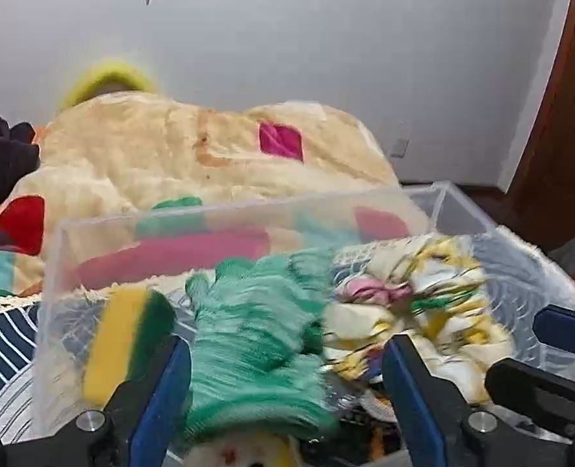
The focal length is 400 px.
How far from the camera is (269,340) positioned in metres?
0.149

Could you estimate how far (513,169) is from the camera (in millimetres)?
2145

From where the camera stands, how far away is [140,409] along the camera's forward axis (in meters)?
0.081

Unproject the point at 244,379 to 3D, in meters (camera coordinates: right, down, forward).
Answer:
(-0.015, 0.052, 0.135)

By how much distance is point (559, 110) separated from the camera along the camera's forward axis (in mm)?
1767

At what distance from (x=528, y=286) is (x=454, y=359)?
172mm

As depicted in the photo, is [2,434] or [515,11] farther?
[515,11]

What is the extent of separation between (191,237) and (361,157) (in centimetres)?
61.1

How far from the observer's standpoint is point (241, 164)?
2.053 feet

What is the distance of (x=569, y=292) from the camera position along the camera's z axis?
0.286 metres

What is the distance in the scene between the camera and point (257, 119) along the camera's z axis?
733mm

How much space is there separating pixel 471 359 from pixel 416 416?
0.079m

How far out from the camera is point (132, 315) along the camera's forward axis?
162 mm

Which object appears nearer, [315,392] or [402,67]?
[315,392]

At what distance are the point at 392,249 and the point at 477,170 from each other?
223.2 cm

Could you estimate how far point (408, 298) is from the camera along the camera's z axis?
0.174 m

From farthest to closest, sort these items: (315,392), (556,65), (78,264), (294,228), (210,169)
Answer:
(556,65) → (210,169) → (294,228) → (78,264) → (315,392)

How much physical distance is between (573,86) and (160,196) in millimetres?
2177

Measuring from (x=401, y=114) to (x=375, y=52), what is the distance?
1.118ft

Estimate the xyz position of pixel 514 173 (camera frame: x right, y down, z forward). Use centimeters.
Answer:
(139.0, -37.5, 214.4)

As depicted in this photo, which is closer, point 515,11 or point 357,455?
point 357,455

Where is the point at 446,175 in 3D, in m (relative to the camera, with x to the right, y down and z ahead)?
(0.872, -0.323, 2.063)

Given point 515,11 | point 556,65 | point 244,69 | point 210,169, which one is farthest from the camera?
point 556,65
